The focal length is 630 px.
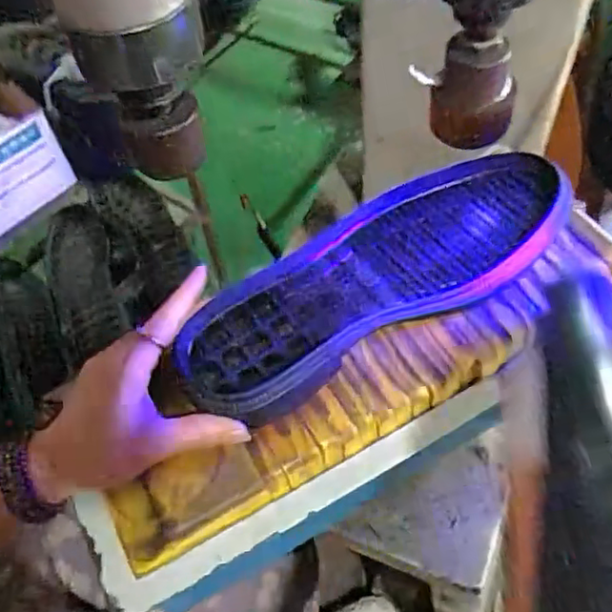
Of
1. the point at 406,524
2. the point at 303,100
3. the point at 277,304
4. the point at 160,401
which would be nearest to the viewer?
the point at 160,401

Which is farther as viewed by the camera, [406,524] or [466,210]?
[406,524]

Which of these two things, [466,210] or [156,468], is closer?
[156,468]

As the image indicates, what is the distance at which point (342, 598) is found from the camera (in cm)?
106.1

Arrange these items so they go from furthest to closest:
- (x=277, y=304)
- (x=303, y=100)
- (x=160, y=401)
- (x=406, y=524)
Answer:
1. (x=303, y=100)
2. (x=406, y=524)
3. (x=277, y=304)
4. (x=160, y=401)

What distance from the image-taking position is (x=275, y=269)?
17.75 inches

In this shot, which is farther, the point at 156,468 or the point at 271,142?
the point at 271,142

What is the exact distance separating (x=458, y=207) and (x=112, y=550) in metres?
0.334

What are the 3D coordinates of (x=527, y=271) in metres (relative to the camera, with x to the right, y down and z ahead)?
(0.154, -0.024, 0.436)

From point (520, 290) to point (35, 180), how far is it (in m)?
0.542

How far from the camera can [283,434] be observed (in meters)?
0.403

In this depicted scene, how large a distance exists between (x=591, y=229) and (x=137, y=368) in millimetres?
324

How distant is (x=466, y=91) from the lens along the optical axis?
32.2cm

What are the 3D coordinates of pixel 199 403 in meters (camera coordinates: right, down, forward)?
(-0.067, 0.061, 0.393)

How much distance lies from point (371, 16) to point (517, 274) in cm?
29.8

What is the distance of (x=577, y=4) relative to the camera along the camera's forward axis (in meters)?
0.463

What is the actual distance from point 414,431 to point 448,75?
0.229 m

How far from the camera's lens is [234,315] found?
1.437 ft

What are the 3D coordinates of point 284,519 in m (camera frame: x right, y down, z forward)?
(-0.014, 0.136, 0.400)

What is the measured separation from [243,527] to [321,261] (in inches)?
7.52

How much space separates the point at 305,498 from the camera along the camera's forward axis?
407 millimetres

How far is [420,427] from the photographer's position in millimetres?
428

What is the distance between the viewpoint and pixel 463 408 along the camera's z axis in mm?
432
